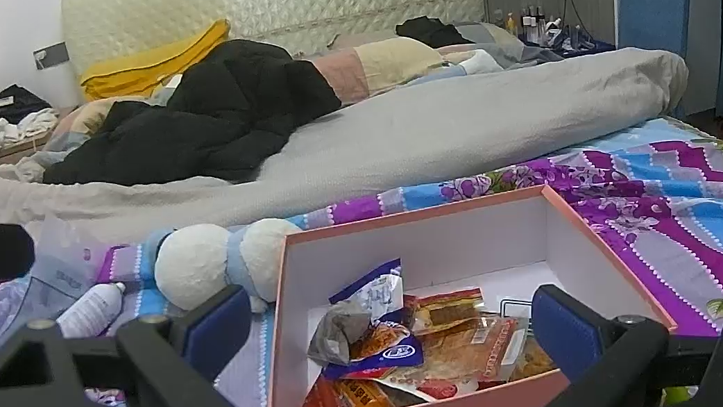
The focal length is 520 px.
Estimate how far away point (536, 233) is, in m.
0.656
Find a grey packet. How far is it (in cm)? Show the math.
Location: (347, 321)
Opposite edges: (322, 363), (357, 302)
Size in pixels = sqrt((357 - 322)^2 + (363 - 302)^2) = 70 px
Real size: about 7.8 cm
Depth = focal length * real size / size in pixels = 520 * 7.8 / 70 = 57.9 cm
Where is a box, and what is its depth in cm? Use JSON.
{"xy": [513, 242], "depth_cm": 65.8}
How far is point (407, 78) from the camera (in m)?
1.401
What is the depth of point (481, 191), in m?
0.804
